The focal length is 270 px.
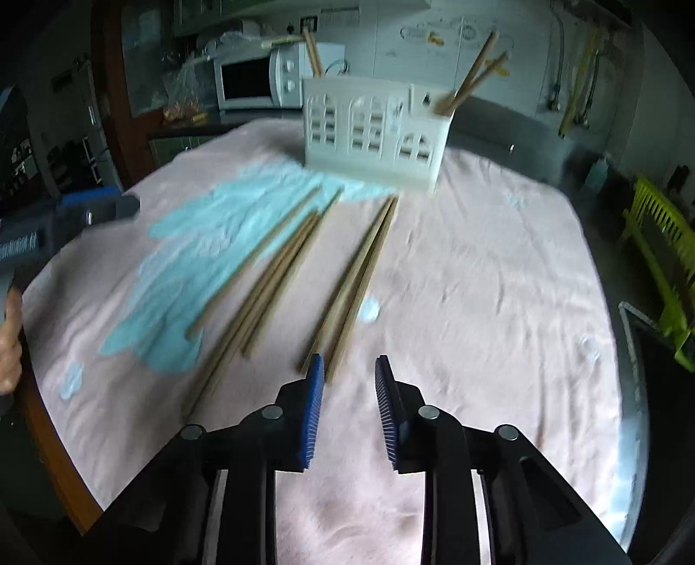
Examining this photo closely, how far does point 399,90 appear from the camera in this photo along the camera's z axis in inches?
9.10

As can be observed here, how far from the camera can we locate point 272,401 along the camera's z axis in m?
0.156

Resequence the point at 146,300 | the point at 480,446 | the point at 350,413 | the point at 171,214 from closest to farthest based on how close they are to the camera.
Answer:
the point at 480,446, the point at 350,413, the point at 146,300, the point at 171,214

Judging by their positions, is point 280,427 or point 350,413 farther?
point 350,413

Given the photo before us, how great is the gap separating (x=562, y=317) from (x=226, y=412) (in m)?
0.302

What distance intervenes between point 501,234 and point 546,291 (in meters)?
0.093

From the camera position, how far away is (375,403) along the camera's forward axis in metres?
0.159

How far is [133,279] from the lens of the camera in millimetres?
218

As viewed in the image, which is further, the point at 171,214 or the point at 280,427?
the point at 171,214

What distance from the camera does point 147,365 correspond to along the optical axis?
6.43 inches

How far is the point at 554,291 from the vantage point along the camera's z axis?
0.730 ft

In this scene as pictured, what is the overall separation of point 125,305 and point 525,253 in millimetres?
435

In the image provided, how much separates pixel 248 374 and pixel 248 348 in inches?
0.74

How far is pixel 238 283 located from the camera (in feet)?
0.717

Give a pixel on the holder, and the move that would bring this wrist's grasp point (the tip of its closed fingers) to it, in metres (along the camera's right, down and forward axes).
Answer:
[369, 131], offset (0.027, -0.239, 0.154)

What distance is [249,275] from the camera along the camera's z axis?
22.4 centimetres

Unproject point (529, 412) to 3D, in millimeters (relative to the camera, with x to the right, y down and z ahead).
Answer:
(133, 86, 149)

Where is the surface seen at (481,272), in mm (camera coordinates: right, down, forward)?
(130, -22, 235)
